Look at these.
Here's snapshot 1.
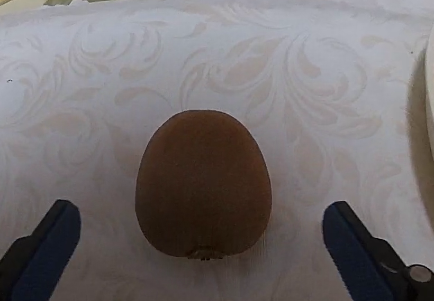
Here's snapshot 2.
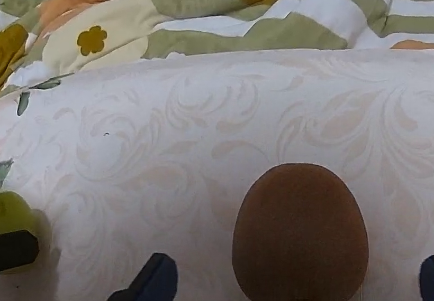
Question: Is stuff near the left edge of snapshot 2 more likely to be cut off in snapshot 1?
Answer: Yes.

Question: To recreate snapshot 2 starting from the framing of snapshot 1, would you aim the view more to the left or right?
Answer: Left.

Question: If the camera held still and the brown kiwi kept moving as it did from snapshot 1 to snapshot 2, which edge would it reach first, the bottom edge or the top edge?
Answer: The bottom edge.

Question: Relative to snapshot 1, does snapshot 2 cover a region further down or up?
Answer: Up.

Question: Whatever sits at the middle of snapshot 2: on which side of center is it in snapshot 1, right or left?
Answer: Left.

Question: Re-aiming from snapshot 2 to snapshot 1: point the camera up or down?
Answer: Down.

